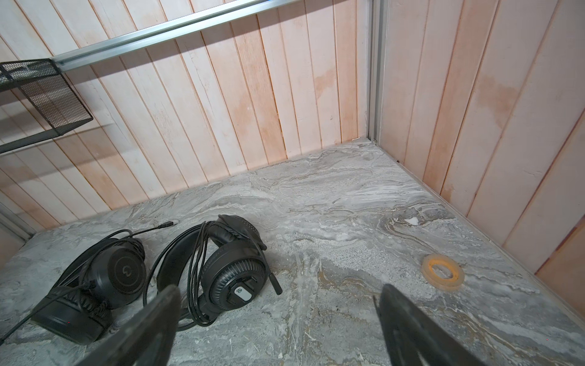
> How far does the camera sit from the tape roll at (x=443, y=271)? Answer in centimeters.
28.6
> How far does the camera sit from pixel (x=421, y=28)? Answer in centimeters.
40.8
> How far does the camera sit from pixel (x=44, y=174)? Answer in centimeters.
61.9
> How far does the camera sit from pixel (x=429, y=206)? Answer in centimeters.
39.1
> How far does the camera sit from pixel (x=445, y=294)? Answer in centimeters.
28.0
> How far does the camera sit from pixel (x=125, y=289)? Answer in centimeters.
35.4
